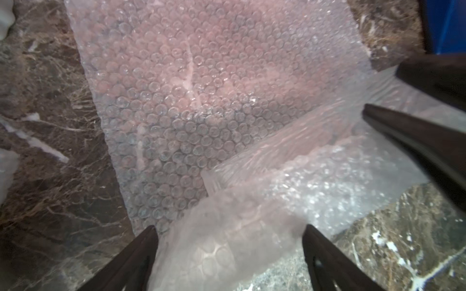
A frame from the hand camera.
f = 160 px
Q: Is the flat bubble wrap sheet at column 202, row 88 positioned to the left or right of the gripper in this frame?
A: Left
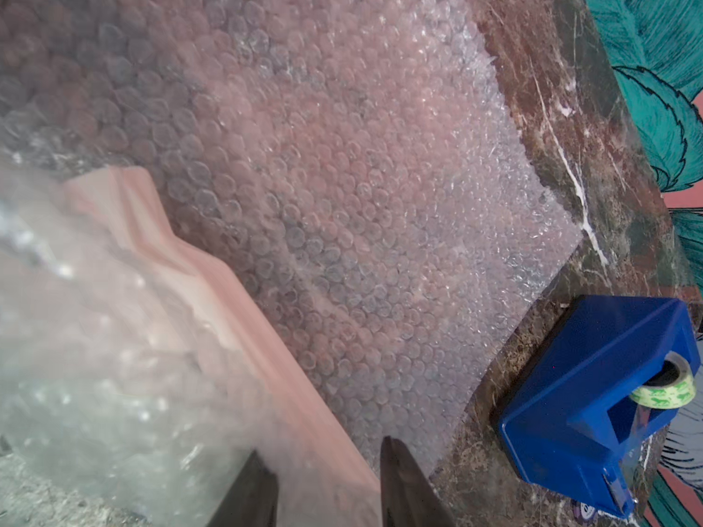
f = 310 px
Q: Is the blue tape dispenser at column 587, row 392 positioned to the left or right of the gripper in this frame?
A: Right
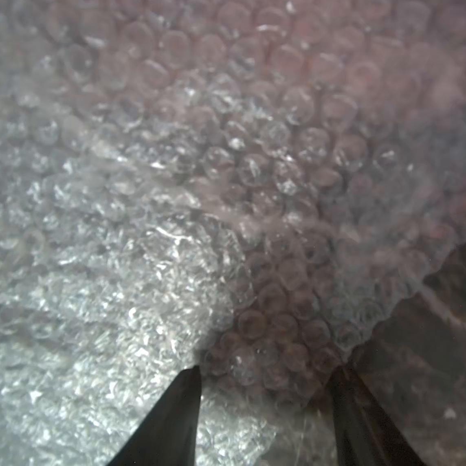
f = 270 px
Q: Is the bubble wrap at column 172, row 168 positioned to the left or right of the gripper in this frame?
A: Left
